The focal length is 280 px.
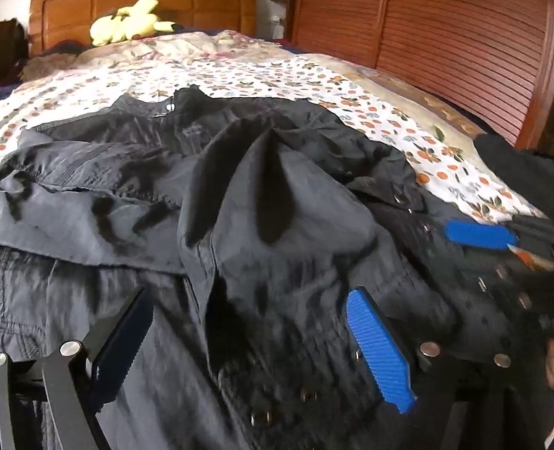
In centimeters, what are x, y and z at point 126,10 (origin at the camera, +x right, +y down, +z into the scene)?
(-81.3, -120.9, 107.4)

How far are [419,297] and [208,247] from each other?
12.1cm

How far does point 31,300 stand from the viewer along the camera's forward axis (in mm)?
133

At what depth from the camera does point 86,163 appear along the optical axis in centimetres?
24.8

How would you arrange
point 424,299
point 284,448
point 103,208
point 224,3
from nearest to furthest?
point 284,448
point 424,299
point 103,208
point 224,3

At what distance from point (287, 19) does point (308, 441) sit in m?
1.819

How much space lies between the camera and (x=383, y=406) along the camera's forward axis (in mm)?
120

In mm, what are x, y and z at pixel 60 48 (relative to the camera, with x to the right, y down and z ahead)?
(-1138, -952, 956)

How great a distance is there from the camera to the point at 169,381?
11.8 cm

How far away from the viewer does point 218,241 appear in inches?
5.86

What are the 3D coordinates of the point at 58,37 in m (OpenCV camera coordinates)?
(-1.235, -1.087, 0.982)

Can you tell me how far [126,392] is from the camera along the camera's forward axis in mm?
110

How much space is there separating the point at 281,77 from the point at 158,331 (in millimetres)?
789

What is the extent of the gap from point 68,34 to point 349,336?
189.5 centimetres

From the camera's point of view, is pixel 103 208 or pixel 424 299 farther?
pixel 103 208

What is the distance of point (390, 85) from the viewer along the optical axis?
2.275 ft

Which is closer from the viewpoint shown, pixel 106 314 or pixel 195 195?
pixel 106 314

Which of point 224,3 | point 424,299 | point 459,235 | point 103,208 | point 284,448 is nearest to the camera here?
point 284,448

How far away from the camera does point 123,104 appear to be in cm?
40.7

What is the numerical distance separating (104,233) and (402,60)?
3.637 feet

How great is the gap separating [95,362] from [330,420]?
11.2 cm

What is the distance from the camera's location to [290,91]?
2.069 ft

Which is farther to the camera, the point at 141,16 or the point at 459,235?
the point at 141,16
